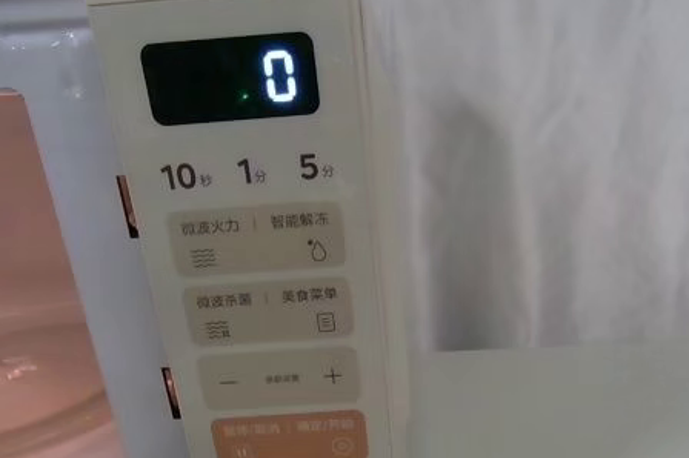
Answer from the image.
the display at (237, 79) estimated length - 0.053 meters
the display at (237, 79) width estimate - 0.024 meters
